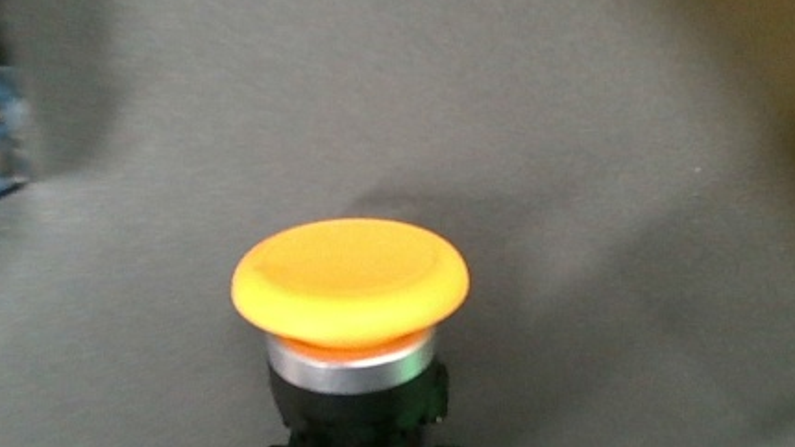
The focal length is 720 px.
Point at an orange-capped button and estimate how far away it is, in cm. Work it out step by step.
Location: (337, 281)
Opposite edges: (232, 283), (468, 283)
Size in pixels = 468 - 232 = 236 px
Real size: about 3.9 cm
Distance = focal length * real size / size in pixels = 720 * 3.9 / 236 = 11.9 cm
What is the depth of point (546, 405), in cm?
16.6
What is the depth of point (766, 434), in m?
0.168
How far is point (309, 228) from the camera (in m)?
0.135
